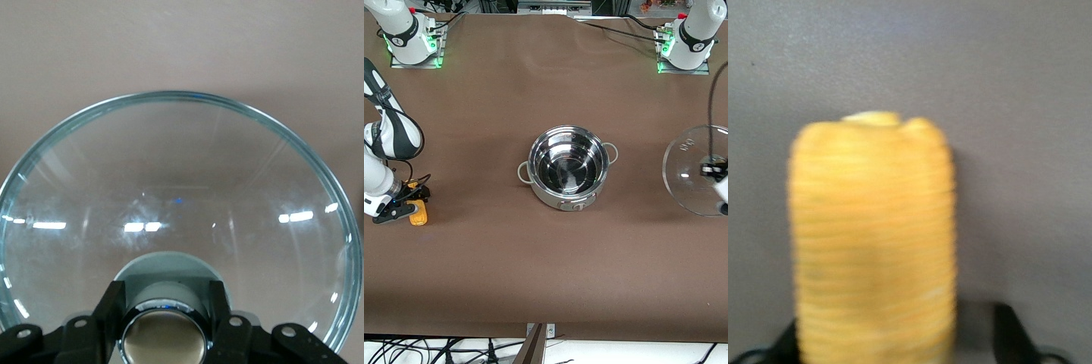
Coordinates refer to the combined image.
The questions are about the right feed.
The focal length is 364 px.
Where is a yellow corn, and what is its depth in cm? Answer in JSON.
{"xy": [872, 270], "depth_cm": 10.5}
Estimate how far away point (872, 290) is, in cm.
10.5
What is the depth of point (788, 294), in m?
0.148
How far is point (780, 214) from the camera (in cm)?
14.4
